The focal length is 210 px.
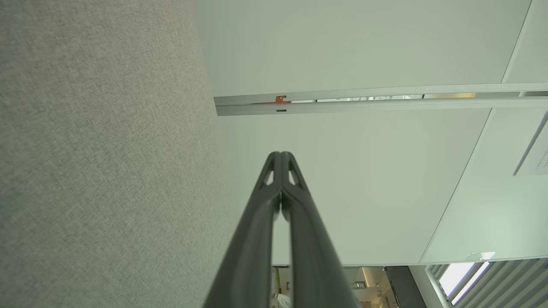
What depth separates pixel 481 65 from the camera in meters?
0.627

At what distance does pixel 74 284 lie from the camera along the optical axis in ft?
0.438

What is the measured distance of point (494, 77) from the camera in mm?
639

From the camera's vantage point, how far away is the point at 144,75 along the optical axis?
0.684 feet

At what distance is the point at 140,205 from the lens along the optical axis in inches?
7.72

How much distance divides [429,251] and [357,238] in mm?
410

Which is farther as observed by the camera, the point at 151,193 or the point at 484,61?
the point at 484,61

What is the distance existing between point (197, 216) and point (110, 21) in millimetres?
254

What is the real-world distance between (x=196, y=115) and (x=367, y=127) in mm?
630

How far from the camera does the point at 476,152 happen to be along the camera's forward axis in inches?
30.40

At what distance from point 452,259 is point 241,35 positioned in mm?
1502

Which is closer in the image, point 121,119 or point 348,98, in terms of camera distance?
point 121,119

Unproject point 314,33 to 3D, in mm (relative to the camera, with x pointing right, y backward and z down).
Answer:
(116, -616, -334)

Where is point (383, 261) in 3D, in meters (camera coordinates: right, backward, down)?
(0.595, -1.113, 0.640)

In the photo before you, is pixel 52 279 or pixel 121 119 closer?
pixel 52 279

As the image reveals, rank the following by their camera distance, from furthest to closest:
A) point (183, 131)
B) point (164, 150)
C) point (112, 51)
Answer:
point (183, 131), point (164, 150), point (112, 51)

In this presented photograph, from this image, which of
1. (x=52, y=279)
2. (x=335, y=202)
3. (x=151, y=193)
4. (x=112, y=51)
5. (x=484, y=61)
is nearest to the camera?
(x=52, y=279)

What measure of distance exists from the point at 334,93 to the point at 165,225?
630mm

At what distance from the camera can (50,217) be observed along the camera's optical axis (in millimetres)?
121

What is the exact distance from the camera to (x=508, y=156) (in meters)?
0.772

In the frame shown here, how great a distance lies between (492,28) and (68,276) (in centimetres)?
100.3

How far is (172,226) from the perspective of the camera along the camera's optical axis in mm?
245

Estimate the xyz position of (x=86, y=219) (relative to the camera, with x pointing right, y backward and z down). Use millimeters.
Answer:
(-137, -144, 54)
